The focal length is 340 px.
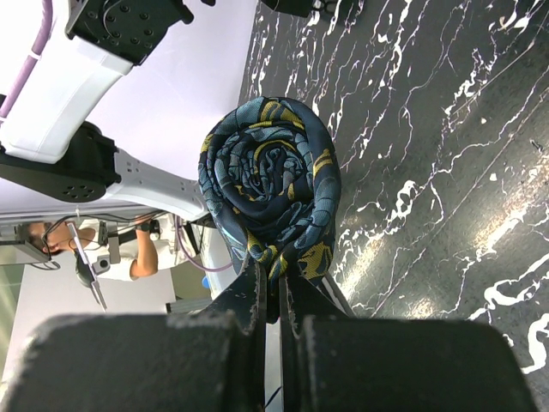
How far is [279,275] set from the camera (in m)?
0.108

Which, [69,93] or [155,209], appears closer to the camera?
[69,93]

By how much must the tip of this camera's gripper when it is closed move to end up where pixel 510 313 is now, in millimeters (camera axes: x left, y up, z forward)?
(-194, -66, 125)

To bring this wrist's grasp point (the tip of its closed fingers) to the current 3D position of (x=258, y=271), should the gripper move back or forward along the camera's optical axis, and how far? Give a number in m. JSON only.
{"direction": "back", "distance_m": 0.039}

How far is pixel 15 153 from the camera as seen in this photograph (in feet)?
1.123

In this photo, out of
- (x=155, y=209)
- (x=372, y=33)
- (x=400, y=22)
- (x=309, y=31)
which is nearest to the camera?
(x=400, y=22)

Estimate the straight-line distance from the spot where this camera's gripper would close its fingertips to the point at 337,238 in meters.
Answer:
0.347

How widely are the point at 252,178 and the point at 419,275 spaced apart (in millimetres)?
279

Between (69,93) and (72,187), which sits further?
(72,187)

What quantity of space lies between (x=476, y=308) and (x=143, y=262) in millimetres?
1502

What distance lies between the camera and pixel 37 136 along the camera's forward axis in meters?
0.334

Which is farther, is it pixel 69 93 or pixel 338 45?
pixel 338 45

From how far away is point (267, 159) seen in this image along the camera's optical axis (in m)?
0.144

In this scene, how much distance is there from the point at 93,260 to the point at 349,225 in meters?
0.887

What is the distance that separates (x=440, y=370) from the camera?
3.1cm

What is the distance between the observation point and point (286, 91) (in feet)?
1.928

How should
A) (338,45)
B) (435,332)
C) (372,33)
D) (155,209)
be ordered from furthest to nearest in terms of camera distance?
(155,209), (338,45), (372,33), (435,332)

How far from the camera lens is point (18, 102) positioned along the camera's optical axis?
30.3 cm

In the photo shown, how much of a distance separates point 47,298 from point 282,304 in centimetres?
265.0

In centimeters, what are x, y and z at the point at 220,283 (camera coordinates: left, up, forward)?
(18.1, -23.1, 104.9)

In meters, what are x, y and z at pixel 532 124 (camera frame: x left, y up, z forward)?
(-0.192, 0.065, 0.251)

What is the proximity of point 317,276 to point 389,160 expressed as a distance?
281 millimetres

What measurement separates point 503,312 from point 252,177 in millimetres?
262

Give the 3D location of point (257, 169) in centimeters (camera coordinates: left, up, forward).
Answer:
(0.9, 1.7, 14.3)

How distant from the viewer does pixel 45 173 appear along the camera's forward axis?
36.4cm

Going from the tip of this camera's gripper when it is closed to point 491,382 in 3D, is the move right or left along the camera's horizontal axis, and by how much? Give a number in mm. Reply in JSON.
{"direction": "right", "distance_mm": 21}

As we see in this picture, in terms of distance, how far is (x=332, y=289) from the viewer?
504 mm
